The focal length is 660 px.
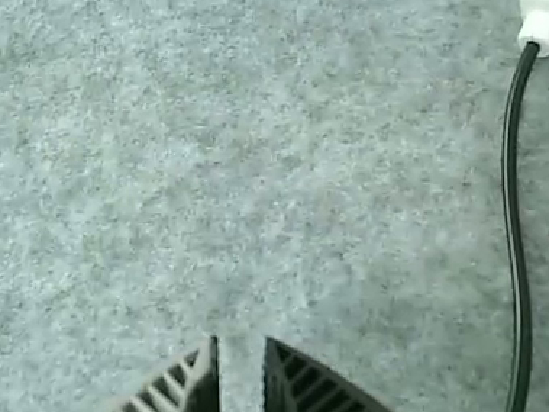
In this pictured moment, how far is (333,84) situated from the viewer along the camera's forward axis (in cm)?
19.5

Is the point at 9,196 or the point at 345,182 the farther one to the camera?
the point at 9,196

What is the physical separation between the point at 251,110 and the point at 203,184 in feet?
0.09

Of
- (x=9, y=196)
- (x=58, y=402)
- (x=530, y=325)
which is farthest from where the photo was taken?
(x=9, y=196)

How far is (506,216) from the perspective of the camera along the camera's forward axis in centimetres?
16.6

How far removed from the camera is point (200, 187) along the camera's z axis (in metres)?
0.19

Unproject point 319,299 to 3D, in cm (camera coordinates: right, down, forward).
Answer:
(1.2, 2.4, 17.1)

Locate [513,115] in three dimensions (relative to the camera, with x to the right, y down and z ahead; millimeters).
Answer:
(61, -23, 170)

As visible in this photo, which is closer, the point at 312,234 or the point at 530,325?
the point at 530,325

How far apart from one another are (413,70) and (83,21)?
11.1cm

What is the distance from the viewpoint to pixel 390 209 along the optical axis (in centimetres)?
17.6

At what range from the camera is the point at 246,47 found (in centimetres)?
20.6

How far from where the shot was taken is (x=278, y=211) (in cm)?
18.4

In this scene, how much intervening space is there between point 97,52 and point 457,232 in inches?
5.06

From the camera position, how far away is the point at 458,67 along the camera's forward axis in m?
0.19

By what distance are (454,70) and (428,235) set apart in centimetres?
4.9

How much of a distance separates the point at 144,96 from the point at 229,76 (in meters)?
0.03

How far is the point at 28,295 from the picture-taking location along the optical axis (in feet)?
0.63

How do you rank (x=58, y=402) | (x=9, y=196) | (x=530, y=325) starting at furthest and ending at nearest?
(x=9, y=196)
(x=58, y=402)
(x=530, y=325)

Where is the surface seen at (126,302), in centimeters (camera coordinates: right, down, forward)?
(-4.1, 2.7, 18.4)

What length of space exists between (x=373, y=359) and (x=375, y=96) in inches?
2.93

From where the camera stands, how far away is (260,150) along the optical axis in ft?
0.63

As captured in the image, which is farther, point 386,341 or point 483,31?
point 483,31
